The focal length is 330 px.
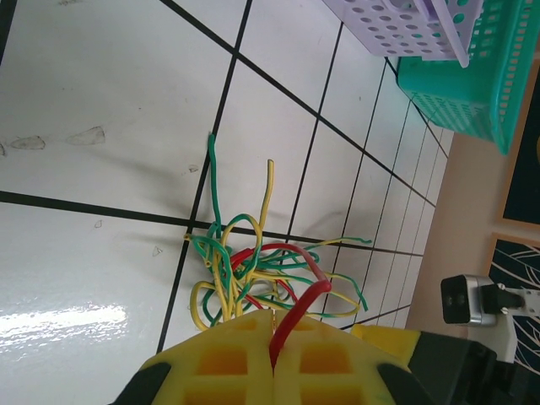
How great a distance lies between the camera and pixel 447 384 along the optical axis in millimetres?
216

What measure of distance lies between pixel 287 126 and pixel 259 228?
3.08 inches

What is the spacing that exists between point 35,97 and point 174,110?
0.197 ft

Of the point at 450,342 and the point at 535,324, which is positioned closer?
the point at 450,342

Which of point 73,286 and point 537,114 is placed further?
point 537,114

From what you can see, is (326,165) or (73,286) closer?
(73,286)

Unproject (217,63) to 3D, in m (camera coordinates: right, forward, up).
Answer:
(-0.028, 0.181, 0.076)

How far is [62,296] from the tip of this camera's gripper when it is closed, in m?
0.10

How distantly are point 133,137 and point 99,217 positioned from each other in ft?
0.13

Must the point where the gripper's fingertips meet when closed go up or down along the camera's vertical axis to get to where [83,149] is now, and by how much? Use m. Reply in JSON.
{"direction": "up", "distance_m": 0.057}

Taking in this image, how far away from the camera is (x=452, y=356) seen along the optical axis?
0.736 ft

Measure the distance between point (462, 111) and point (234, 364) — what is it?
38.9 cm

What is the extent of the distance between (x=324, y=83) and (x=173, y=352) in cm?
24.3

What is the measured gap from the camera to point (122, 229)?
15.7 cm

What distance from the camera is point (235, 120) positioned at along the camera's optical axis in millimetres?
200

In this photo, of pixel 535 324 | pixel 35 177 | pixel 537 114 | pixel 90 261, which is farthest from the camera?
pixel 537 114

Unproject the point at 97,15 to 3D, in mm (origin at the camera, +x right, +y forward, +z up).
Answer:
(-68, 131, 75)

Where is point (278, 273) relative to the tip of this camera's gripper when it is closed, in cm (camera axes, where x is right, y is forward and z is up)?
(0.6, 15.9, -1.8)

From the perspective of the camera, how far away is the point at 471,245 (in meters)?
0.66

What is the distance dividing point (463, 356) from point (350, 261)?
0.540 ft

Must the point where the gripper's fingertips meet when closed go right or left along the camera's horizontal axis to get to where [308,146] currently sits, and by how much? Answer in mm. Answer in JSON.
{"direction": "right", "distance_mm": 30}

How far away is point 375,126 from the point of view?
357 mm

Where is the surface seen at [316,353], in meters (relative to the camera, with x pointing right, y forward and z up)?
(0.010, 0.072, -0.032)

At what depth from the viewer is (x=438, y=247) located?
69.6 centimetres

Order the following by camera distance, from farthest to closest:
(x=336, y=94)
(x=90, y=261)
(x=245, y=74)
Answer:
(x=336, y=94), (x=245, y=74), (x=90, y=261)

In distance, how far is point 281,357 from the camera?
6.7cm

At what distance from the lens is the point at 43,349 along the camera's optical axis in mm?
140
